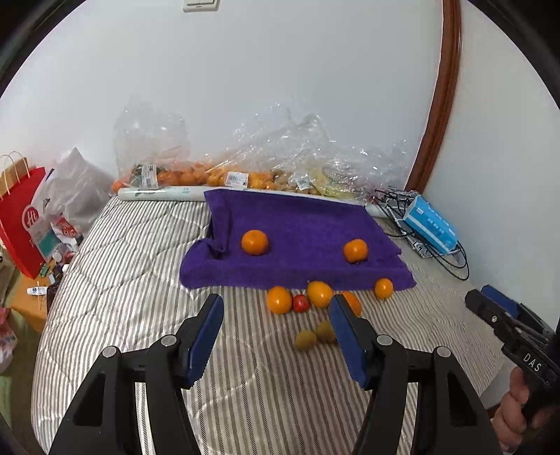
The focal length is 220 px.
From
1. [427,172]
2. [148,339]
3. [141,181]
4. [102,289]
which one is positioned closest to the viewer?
[148,339]

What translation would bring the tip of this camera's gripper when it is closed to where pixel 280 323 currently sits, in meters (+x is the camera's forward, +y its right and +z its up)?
(0.129, 0.005, -0.068)

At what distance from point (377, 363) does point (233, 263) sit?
23.0 cm

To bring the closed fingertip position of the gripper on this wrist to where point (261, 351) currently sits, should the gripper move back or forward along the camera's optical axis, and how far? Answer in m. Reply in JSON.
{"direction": "forward", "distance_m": 0.095}

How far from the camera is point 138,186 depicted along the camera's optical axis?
385 millimetres

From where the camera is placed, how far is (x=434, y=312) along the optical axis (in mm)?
302

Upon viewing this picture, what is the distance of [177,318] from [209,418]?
0.129 metres

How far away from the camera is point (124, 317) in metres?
0.215

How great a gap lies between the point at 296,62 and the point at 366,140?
1.047ft

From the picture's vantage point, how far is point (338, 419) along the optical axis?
16.7 cm

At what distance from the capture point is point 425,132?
0.570 m

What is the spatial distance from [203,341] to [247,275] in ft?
0.672

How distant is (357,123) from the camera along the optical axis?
1.755 feet

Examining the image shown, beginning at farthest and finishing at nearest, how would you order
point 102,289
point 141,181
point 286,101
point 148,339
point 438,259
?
point 286,101 → point 438,259 → point 141,181 → point 102,289 → point 148,339

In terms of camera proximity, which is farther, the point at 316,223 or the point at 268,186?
the point at 268,186

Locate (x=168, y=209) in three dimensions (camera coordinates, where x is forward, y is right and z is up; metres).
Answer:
(0.406, -0.226, 0.070)

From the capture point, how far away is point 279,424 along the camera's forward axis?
6.30 inches

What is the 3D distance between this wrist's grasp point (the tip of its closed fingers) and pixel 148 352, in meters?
0.083

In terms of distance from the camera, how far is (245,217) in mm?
412

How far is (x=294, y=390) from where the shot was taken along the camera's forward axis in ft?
0.631

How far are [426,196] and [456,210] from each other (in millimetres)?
159

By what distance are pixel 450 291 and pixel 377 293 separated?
0.226 metres

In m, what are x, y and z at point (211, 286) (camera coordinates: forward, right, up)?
(0.284, -0.090, -0.060)

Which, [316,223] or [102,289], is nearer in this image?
[102,289]

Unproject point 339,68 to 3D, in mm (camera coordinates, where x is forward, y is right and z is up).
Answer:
(420, 170, 470)

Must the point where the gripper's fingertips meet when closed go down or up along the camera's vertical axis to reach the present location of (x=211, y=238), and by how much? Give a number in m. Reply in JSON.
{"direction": "up", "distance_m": 0.042}

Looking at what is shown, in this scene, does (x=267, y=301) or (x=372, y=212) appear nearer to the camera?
(x=267, y=301)
